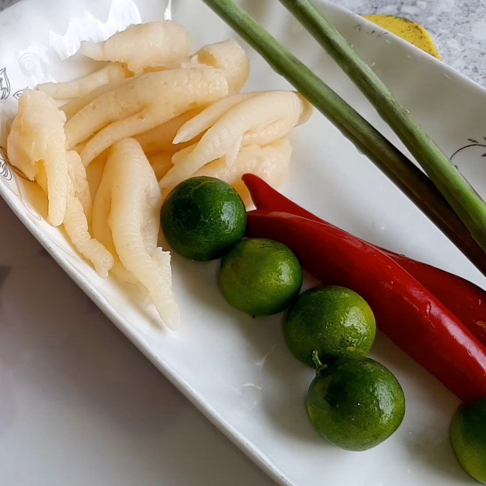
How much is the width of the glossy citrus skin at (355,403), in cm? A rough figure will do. 3 centimetres
